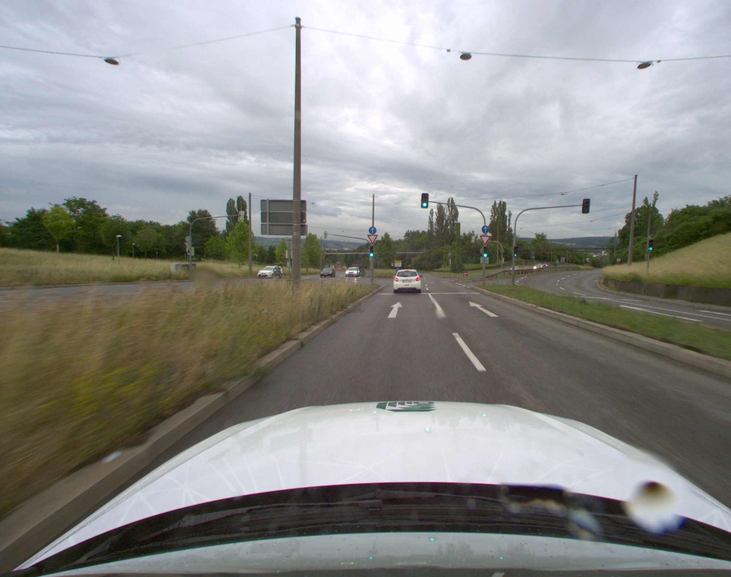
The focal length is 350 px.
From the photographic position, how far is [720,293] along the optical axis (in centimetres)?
1525

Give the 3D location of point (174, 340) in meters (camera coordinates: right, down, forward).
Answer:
(-2.64, 0.71, 5.33)

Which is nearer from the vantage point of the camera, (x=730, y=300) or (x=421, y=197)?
(x=730, y=300)

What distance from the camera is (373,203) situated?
5217 centimetres

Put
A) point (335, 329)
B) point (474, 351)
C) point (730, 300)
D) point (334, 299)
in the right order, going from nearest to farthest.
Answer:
point (474, 351) < point (335, 329) < point (334, 299) < point (730, 300)

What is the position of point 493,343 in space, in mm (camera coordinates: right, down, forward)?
(2617, 1089, 6999)

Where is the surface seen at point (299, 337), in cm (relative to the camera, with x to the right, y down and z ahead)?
(-130, 96, 747)

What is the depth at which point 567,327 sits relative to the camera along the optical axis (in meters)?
8.47

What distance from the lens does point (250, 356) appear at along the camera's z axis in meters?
5.55

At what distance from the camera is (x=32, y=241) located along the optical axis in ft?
226

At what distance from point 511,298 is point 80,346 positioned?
14.1 meters

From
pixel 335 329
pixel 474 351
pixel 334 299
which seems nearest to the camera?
pixel 474 351

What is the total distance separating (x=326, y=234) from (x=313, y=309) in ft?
131

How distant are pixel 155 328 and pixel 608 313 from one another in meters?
10.5

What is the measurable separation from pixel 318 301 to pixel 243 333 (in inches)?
197

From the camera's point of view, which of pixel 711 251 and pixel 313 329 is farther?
pixel 711 251

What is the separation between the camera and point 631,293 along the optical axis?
74.1 ft

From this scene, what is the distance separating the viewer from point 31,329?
4.83 metres

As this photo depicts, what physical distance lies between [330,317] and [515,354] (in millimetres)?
5680

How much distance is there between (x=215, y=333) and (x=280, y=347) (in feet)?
3.78

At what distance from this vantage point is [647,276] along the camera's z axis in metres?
21.8

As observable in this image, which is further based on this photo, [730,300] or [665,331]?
[730,300]

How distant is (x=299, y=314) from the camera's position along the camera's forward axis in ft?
30.2
